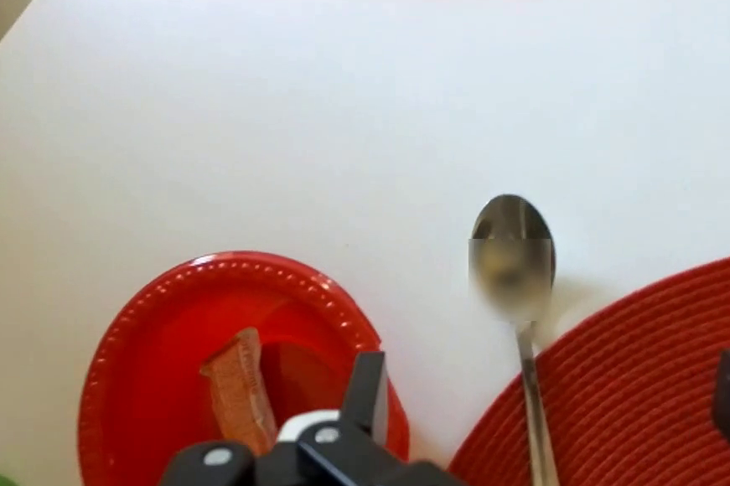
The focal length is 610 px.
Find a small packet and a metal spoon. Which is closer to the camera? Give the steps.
Small packet: at (242, 391), depth ≈ 28.7 cm
Metal spoon: at (541, 426), depth ≈ 26.0 cm
Compare the depths: 26.0 < 28.7
Closer to the camera: metal spoon
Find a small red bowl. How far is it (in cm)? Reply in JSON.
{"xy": [143, 383], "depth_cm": 27.9}
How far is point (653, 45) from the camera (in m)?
0.270
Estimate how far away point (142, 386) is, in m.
0.279
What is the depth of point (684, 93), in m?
0.266
